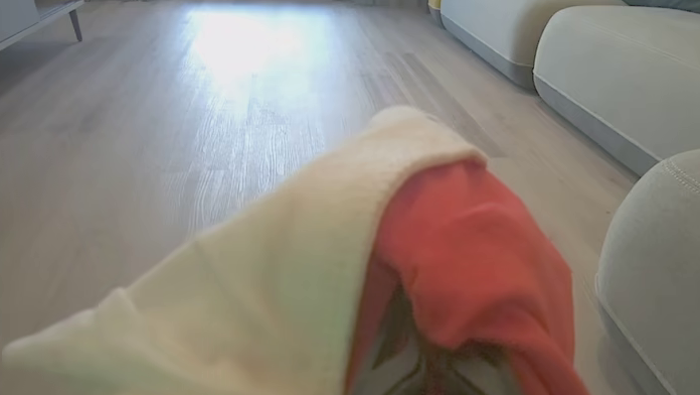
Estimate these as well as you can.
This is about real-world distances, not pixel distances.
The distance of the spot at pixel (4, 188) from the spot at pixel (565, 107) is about 1.5m.
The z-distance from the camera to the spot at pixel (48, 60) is 2.1m.
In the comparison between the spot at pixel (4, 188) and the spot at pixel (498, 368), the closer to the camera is the spot at pixel (498, 368).
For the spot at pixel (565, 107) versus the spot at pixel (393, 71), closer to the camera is the spot at pixel (565, 107).
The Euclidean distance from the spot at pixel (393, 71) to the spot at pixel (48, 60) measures 1.3m.
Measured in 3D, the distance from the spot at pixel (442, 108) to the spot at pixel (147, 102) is 0.9m.
